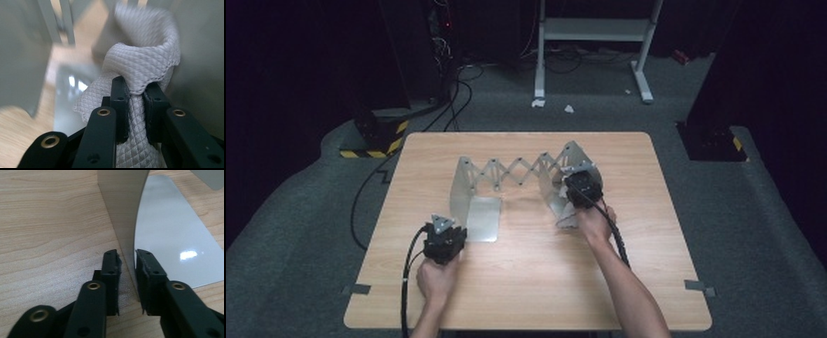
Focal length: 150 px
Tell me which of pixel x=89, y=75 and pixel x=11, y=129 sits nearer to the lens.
Pixel x=11, y=129.
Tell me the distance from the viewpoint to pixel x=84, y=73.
Approx. 7.0 inches.
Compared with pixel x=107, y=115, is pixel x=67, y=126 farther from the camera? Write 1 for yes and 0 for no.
1
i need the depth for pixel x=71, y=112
Approx. 6.2 inches.
